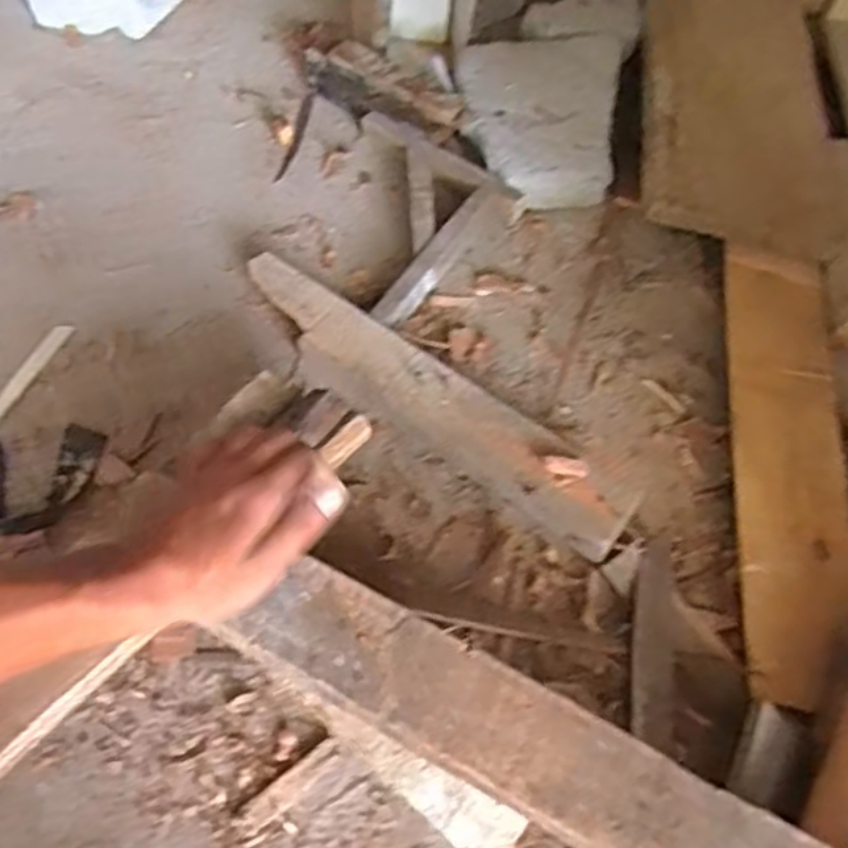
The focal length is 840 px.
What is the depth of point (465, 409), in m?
0.703
